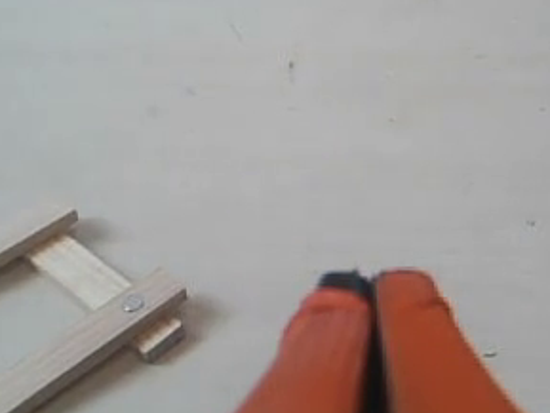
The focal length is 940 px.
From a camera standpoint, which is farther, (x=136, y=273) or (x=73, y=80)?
(x=73, y=80)

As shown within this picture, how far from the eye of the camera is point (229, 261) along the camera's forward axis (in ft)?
1.370

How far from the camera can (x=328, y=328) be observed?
0.331 feet

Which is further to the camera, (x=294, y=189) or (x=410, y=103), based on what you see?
(x=410, y=103)

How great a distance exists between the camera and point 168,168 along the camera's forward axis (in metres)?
0.476

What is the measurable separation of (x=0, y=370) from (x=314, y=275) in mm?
126

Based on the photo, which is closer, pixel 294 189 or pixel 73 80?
pixel 294 189

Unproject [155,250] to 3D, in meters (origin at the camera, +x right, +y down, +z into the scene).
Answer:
(-0.052, 0.019, 0.428)

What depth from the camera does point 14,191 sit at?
474 mm

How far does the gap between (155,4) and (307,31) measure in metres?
0.113

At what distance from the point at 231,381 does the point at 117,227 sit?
112mm

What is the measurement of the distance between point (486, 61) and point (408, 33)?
2.30 inches

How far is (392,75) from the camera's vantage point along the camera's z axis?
1.730 ft

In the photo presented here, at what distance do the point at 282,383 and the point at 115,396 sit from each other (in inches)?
11.29

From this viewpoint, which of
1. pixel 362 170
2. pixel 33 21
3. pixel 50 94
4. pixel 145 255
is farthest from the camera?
pixel 33 21

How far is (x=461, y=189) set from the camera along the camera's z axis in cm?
44.0

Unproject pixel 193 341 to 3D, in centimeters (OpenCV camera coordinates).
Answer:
(-3.1, 5.2, 38.3)

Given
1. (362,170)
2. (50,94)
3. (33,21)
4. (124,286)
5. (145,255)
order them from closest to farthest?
(124,286) → (145,255) → (362,170) → (50,94) → (33,21)

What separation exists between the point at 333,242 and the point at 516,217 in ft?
0.274

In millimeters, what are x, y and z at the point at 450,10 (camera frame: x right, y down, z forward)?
(112, -125, 584)

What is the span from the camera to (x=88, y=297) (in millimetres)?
400

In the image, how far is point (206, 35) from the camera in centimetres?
58.6

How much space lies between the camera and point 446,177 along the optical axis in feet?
1.472
